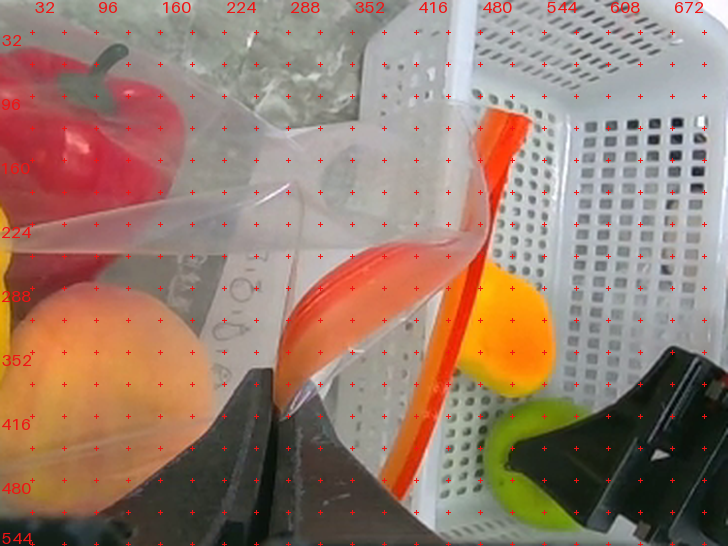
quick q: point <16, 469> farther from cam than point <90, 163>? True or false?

false

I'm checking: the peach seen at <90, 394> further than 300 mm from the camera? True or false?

false

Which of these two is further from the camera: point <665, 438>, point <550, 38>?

Point <550, 38>, by depth.

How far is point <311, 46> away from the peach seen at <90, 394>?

About 244 mm, straight-line.

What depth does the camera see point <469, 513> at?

Roughly 489 mm from the viewpoint.

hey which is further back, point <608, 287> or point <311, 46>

I'd go with point <608, 287>.

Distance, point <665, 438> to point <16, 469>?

Estimated: 299 mm.

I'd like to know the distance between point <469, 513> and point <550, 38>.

Approximately 290 mm.

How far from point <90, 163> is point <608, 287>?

They're about 377 mm apart.

